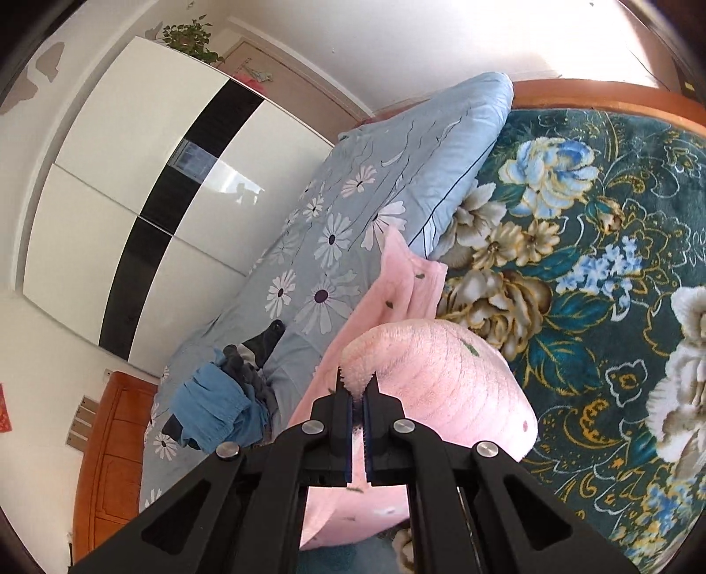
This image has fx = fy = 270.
[request] The spot at column 315, row 132 or the spot at column 563, row 288: which one is farther away from the camera? Reply in plain English.
[reply] The spot at column 315, row 132 is more distant.
[request] Is the spot at column 147, row 258 nearer than 100 centimeters to the camera or not? Answer yes or no.
[reply] No
[request] Which of the spot at column 348, row 186 and the spot at column 295, row 439 is the camera farther from? Reply in plain English.
[reply] That would be the spot at column 348, row 186.
[request] does the camera sit more than 30 centimeters from the spot at column 248, row 364
Answer yes or no.
[reply] Yes
[request] Estimate the distance that separates the spot at column 248, row 364 and the spot at column 147, row 258. (Unit: centimetres) Reply in plain English.
[reply] Estimated: 133.3 centimeters.
[request] From this vantage point, how far off is the spot at column 345, row 244, in centimetres? Reply in plain English.
[reply] 71.8 centimeters.
[request] Kindly provide the distance between the spot at column 315, row 132 and the spot at column 563, row 288. (Unit: centimetres) Reply in plain English.
[reply] roughly 176.4 centimeters
